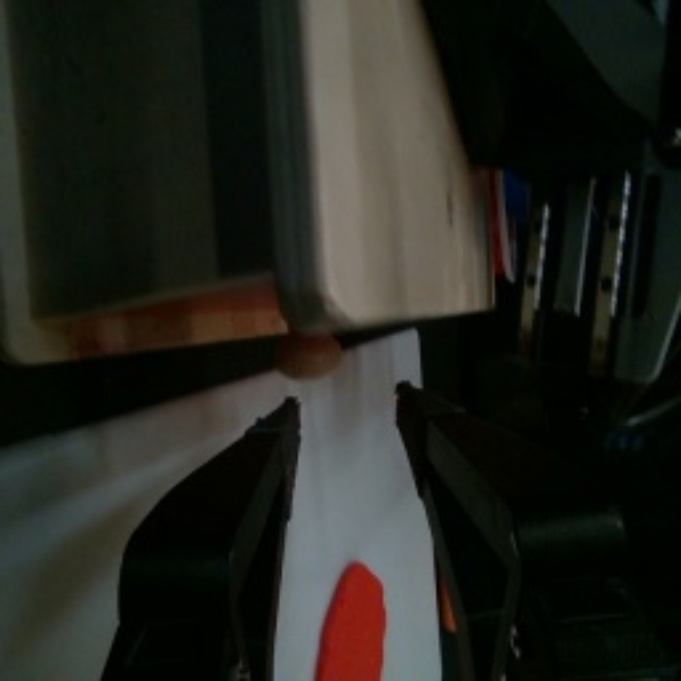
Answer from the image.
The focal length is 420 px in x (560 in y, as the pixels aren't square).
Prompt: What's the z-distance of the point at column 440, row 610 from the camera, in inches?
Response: It's roughly 15.9 in from the lens.

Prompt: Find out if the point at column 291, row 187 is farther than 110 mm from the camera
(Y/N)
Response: N

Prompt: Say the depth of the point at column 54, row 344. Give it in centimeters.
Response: I'd say 12.3 cm.

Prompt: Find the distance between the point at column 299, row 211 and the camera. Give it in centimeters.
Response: Around 6.4 cm.

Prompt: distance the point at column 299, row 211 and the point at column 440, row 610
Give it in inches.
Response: ~16.2 in

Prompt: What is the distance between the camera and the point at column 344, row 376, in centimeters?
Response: Roughly 27.7 cm from the viewpoint.

